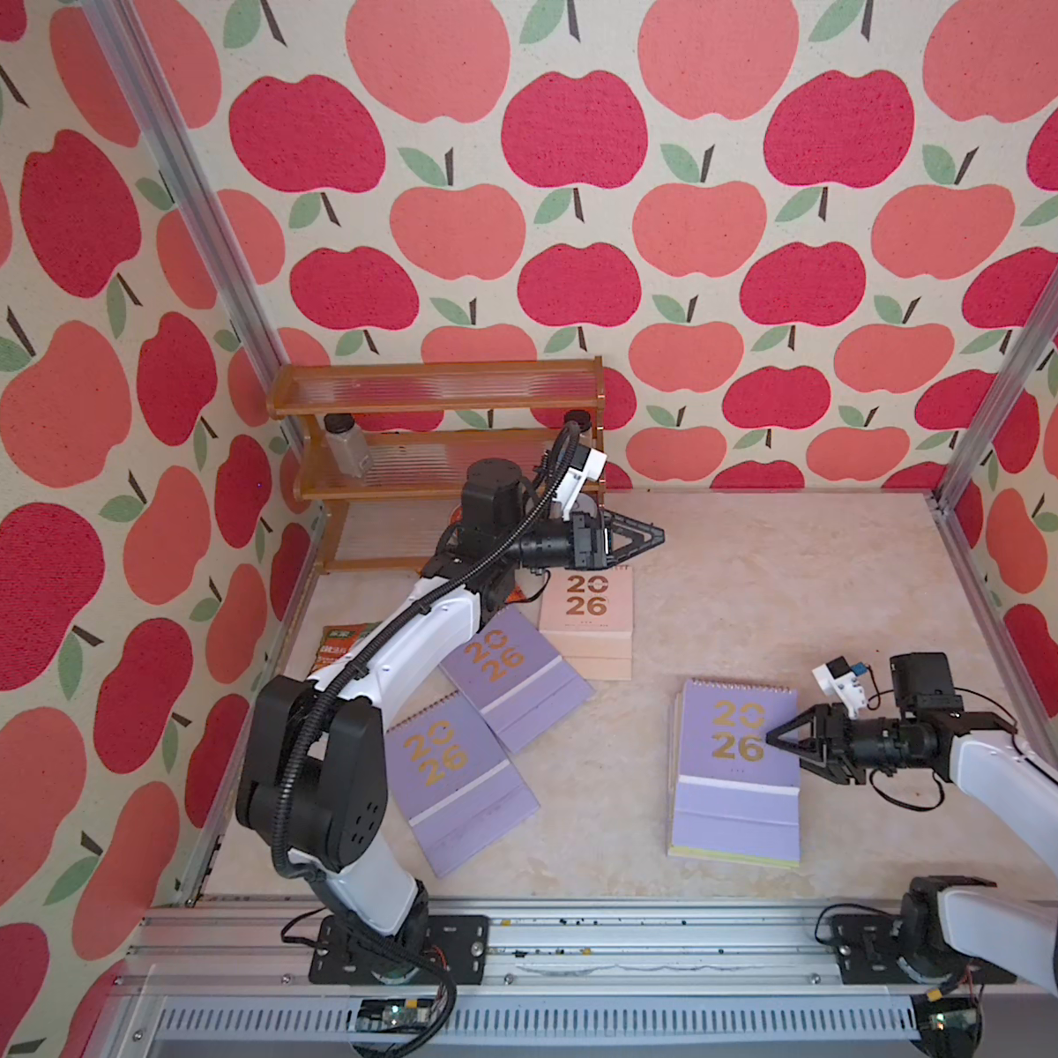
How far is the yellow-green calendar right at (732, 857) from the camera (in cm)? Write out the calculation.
Edge pixels: (665, 850), (799, 864)
True span ≈ 16.3 cm
Span in pixels = √((799 − 665)² + (864 − 850)²) = 135 px
Focal length ≈ 650 px
Distance = focal length × true span / span in pixels = 650 × 16.3 / 135 = 78.5 cm
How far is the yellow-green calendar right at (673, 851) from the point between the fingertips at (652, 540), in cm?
38.6
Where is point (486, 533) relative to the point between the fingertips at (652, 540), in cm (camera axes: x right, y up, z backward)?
-17.9, 0.4, 9.3
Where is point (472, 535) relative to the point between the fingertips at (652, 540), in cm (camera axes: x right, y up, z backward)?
-19.6, 0.3, 8.4
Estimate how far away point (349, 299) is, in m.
0.98
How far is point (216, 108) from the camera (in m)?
0.78
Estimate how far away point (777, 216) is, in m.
0.91
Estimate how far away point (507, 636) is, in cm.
101.9
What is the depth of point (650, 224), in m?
0.91
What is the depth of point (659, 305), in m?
1.00
